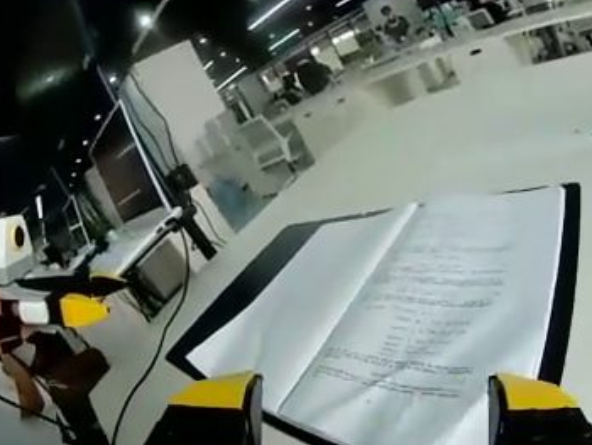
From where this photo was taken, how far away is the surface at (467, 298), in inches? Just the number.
10.0

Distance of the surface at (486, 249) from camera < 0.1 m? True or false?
false

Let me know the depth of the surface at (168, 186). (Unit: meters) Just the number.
0.668

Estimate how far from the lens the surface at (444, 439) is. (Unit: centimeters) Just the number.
15.9

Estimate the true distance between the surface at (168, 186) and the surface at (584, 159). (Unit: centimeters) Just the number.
68.4

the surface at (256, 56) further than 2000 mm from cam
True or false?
true

